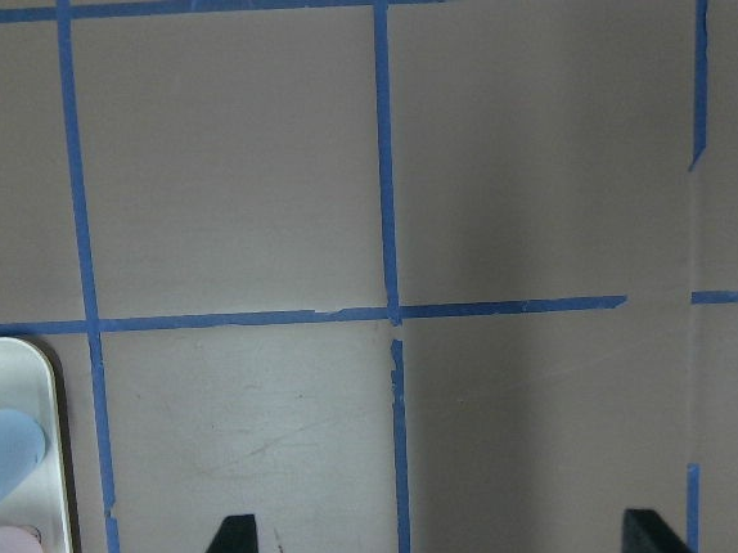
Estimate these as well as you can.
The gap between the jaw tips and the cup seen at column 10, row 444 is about 398 millimeters.
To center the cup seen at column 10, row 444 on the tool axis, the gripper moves 290 millimeters to the left and 70 millimeters down.
